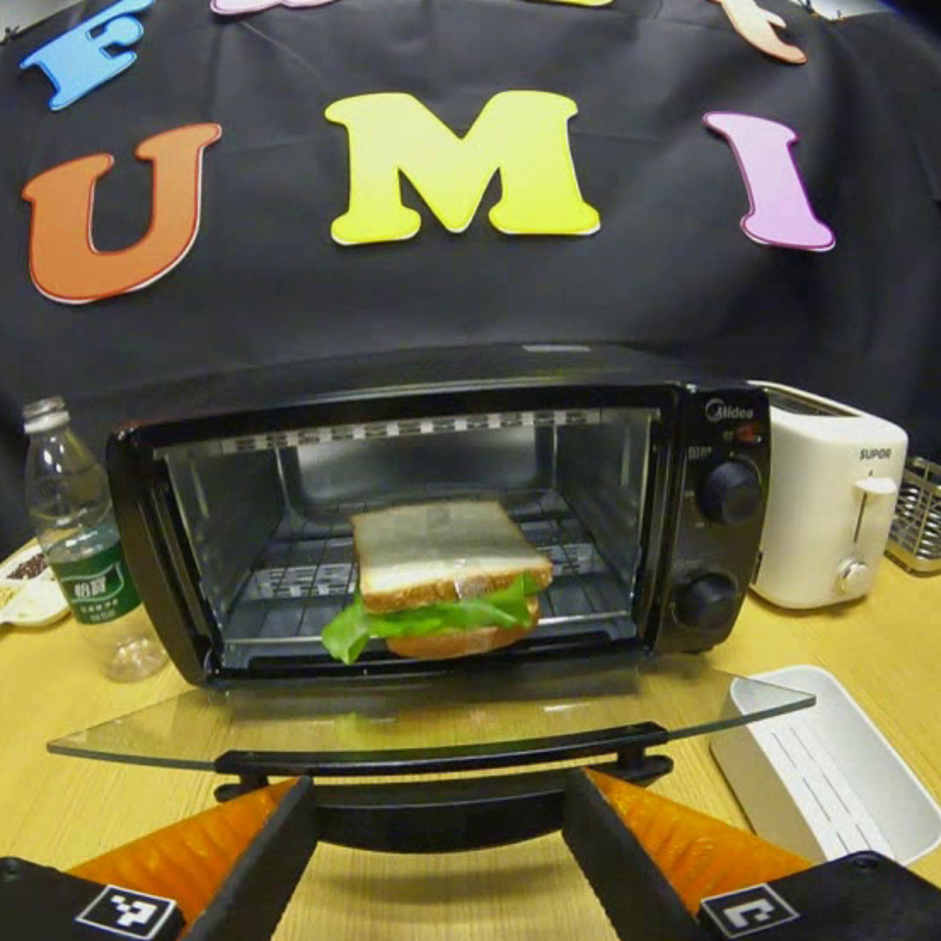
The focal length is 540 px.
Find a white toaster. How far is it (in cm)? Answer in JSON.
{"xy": [836, 445], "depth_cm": 26.5}
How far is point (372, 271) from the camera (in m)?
0.56
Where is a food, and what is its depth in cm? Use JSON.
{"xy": [449, 565], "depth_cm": 26.0}
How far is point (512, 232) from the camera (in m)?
0.54
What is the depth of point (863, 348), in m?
0.56
